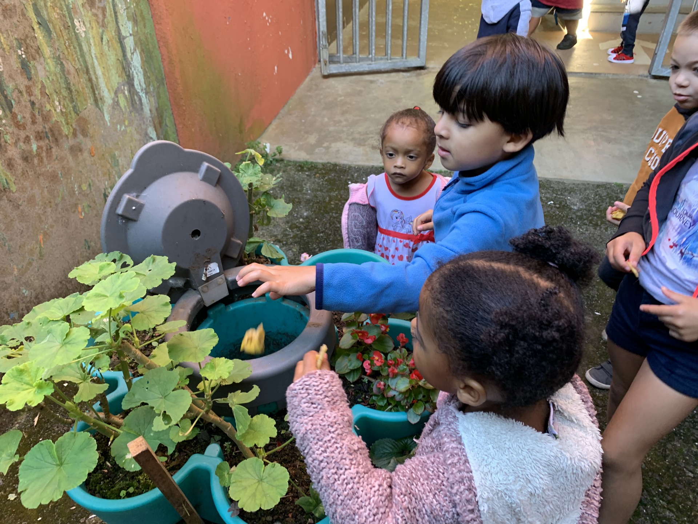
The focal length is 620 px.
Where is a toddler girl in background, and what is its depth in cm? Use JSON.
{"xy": [395, 191], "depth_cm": 143.1}
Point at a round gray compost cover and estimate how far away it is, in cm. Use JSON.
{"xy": [179, 216], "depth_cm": 104.8}
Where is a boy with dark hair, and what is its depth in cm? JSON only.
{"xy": [480, 186], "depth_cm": 97.6}
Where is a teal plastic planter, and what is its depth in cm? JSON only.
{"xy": [344, 257], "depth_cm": 128.7}
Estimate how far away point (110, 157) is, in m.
1.533
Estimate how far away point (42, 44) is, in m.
1.274
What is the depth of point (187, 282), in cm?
116.3
